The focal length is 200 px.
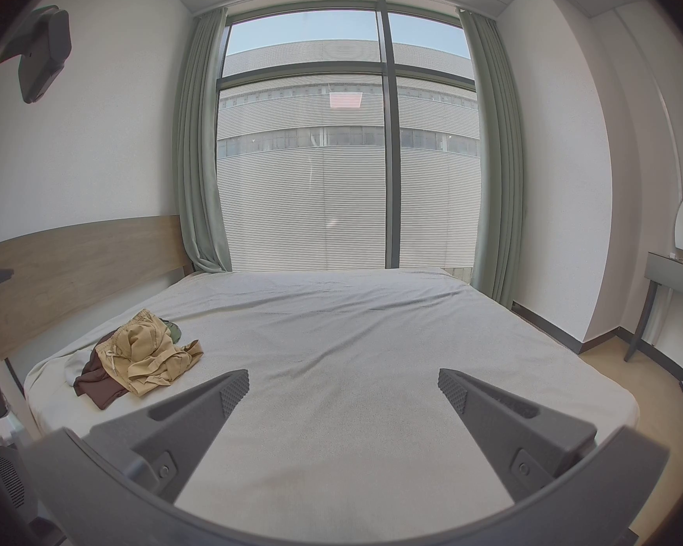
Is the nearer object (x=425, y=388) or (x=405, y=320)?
(x=425, y=388)

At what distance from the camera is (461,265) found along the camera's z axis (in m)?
1.518

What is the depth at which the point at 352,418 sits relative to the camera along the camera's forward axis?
35.7 cm

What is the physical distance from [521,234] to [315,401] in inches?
73.22

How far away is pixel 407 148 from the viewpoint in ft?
4.312

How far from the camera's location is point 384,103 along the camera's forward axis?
1.276 m

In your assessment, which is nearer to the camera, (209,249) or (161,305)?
(161,305)

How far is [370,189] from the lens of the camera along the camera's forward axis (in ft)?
4.876

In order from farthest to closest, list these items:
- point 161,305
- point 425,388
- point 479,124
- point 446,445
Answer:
point 479,124 > point 161,305 > point 425,388 > point 446,445

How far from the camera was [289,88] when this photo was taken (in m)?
1.248

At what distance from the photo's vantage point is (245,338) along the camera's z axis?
637mm

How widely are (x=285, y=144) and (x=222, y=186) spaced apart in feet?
1.979

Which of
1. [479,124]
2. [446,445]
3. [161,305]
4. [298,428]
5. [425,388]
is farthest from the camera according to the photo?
[479,124]

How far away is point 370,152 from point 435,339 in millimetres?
1400

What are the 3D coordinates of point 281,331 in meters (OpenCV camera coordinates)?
(-0.210, 0.204, 0.685)

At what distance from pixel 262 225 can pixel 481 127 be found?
6.250ft

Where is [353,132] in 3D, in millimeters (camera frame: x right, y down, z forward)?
(89, -1080, 1366)

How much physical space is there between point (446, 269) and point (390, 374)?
1312 millimetres

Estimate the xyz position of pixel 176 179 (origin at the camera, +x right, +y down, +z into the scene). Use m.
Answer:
(-1.254, -0.702, 1.191)

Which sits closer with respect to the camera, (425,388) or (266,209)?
(425,388)

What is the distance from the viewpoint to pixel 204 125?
1.106 metres

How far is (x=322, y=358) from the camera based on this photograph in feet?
1.788

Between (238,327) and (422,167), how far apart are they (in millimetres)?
1545
